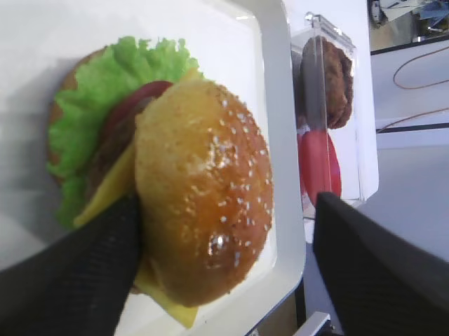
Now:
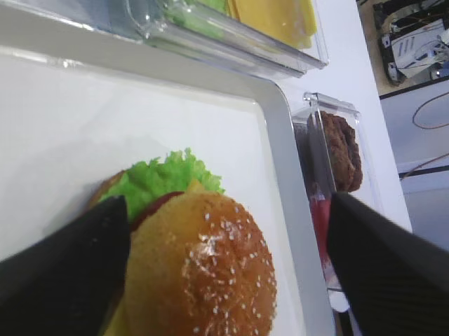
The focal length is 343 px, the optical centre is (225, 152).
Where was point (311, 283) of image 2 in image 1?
[289, 211]
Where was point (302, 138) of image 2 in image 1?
[298, 64]
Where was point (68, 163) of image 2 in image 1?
[38, 28]
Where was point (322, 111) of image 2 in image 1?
[323, 37]
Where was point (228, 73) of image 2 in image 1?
out of view
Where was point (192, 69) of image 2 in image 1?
out of view
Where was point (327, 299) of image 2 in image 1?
[304, 227]
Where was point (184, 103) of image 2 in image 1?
out of view
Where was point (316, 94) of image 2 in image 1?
[318, 17]
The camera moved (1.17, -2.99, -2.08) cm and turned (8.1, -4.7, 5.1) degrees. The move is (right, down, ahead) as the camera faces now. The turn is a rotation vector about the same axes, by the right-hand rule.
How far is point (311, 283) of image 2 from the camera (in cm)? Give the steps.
Match in image 1: (289, 211)
Lens distortion: small
With the camera's turn undone = (289, 211) rotated by (-8.1, 4.7, -5.1) degrees = (329, 257)
Disparity in y = 257 − 283 = -26 px
Pixels from centre = 257 − 152 = 105 px
Depth = (focal length × move down − pixels from centre × move ahead) ÷ disparity = (343 × (-2.99) − 105 × (-2.08)) ÷ (-26) = (-1025.57 − (-218.4)) ÷ (-26) = -807.17 ÷ (-26) = 31.0 cm
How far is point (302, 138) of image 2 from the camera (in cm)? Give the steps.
Match in image 1: (298, 64)
Lens distortion: small
With the camera's turn undone = (298, 64) rotated by (-8.1, 4.7, -5.1) degrees = (320, 106)
Disparity in y = 106 − 138 = -32 px
Pixels from centre = 106 − 152 = -46 px
Depth = (focal length × move down − pixels from centre × move ahead) ÷ disparity = (343 × (-2.99) − (-46) × (-2.08)) ÷ (-32) = (-1025.57 − 95.68) ÷ (-32) = -1121.25 ÷ (-32) = 35.0 cm
